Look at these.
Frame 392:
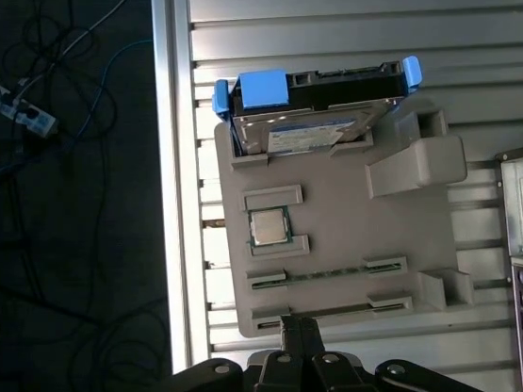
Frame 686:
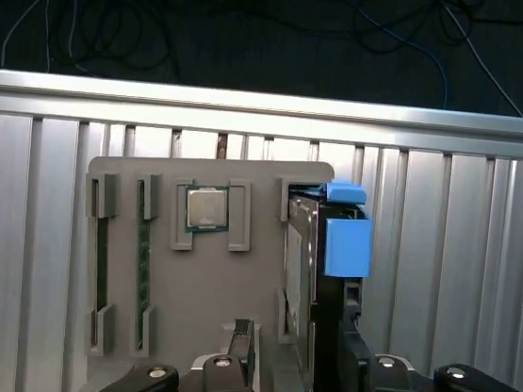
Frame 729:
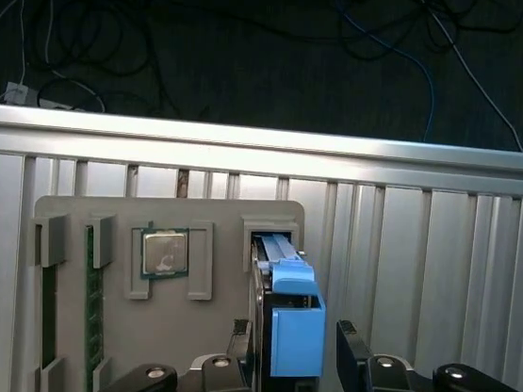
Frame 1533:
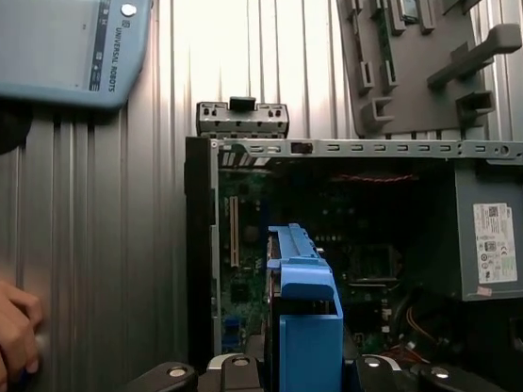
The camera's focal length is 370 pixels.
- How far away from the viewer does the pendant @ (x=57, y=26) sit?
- About 17.6 inches from the camera.
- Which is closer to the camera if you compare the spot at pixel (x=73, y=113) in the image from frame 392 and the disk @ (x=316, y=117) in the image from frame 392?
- The disk @ (x=316, y=117) in the image from frame 392 is nearer the lens.
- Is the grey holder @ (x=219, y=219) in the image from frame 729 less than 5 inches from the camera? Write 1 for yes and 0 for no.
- 0
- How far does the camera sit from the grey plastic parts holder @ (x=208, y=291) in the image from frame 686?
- Roughly 12.5 inches from the viewpoint.
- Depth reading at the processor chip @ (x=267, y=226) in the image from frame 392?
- The camera is 13.6 inches from the processor chip @ (x=267, y=226) in the image from frame 392.
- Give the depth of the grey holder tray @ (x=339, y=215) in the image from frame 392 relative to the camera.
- Maybe 13.9 inches.
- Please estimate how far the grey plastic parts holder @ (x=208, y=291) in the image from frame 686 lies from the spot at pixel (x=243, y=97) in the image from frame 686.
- Just about 6.6 inches.
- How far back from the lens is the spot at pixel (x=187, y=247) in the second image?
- It's roughly 12.0 inches from the lens.
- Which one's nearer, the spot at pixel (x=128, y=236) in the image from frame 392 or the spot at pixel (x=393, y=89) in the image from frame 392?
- Pretty sure it's the spot at pixel (x=393, y=89) in the image from frame 392.
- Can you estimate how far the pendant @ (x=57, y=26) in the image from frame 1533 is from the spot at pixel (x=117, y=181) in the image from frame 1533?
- approx 7.7 inches
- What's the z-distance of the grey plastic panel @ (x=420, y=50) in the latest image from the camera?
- Close to 20.7 inches.
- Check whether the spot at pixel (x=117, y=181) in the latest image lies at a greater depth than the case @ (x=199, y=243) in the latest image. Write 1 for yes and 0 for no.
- 1
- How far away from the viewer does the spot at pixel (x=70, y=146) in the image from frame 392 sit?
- Estimated at 46.2 inches.
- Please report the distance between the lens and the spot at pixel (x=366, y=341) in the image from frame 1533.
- It's about 18.8 inches away.
